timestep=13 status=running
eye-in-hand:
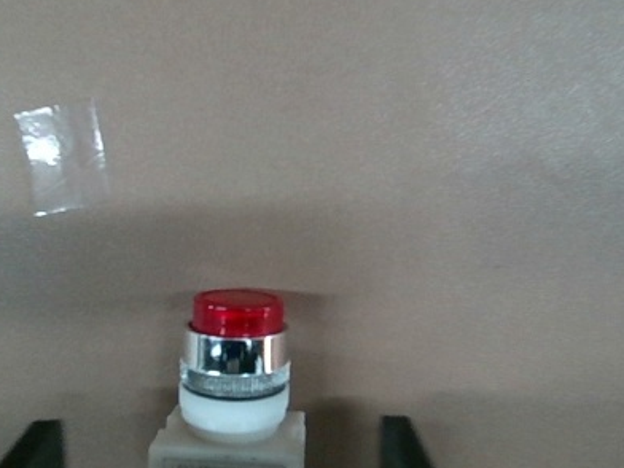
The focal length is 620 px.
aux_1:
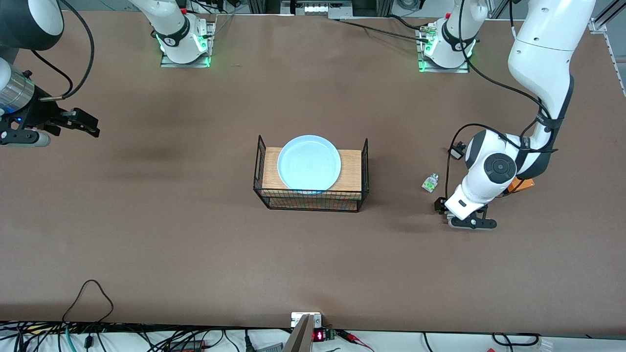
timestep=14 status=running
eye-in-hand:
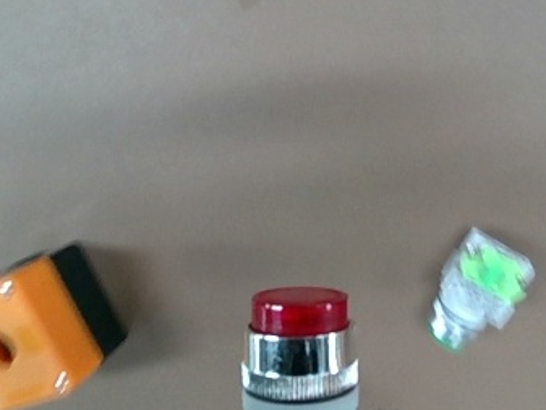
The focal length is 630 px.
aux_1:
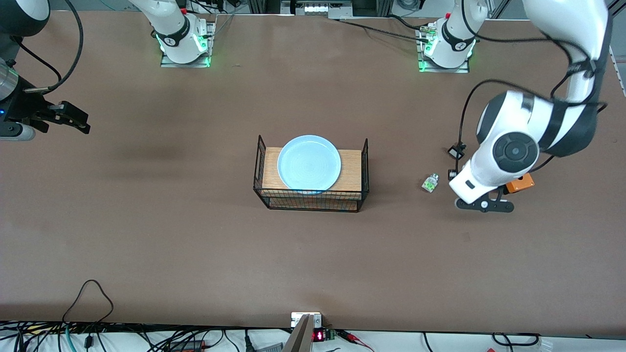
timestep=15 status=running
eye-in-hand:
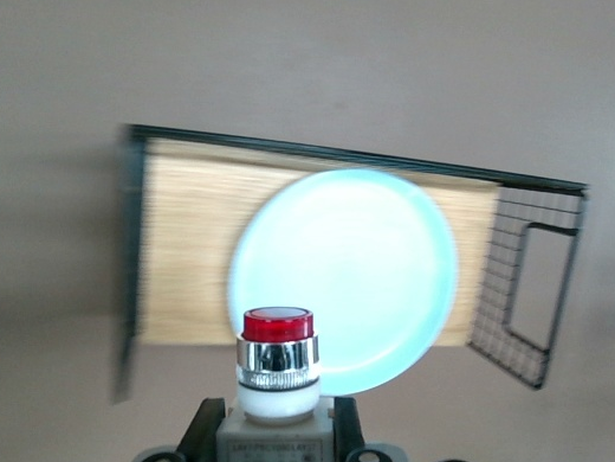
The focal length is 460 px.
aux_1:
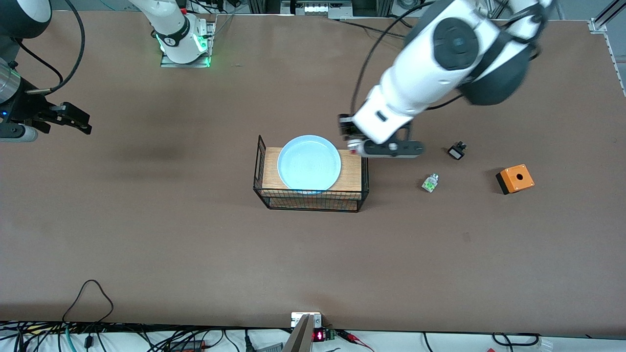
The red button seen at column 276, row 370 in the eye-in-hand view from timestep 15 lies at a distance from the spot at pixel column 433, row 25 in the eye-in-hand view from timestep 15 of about 504 mm.
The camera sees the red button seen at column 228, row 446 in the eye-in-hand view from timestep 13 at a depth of 149 mm.
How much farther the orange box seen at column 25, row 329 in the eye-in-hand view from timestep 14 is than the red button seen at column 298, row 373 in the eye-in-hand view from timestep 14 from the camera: 244 mm.
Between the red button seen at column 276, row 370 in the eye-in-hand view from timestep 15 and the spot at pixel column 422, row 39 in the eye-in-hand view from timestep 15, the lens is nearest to the red button seen at column 276, row 370 in the eye-in-hand view from timestep 15.
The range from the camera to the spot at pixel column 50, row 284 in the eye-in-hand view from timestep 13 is 172 mm.
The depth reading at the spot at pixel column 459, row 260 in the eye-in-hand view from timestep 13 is 171 mm.
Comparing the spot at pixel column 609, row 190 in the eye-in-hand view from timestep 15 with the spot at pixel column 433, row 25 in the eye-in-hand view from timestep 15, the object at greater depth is the spot at pixel column 609, row 190 in the eye-in-hand view from timestep 15.
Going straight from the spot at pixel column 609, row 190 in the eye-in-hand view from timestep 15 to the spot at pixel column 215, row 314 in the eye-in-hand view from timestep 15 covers 587 mm.
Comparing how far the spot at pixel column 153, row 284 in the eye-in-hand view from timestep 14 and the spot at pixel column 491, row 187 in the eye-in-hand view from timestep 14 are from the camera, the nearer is the spot at pixel column 491, row 187 in the eye-in-hand view from timestep 14.
